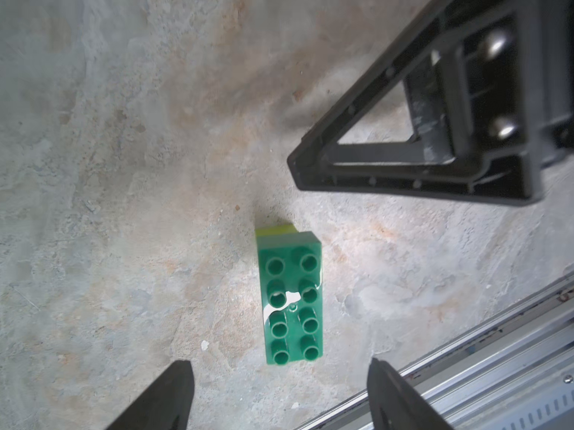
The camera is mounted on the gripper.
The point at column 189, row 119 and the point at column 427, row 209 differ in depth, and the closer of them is the point at column 189, row 119.
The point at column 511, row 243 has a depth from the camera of 23 centimeters.
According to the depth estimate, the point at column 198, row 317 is 20 centimeters from the camera.
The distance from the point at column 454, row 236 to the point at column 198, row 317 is 23 centimeters.
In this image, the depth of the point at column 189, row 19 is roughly 15 centimeters.
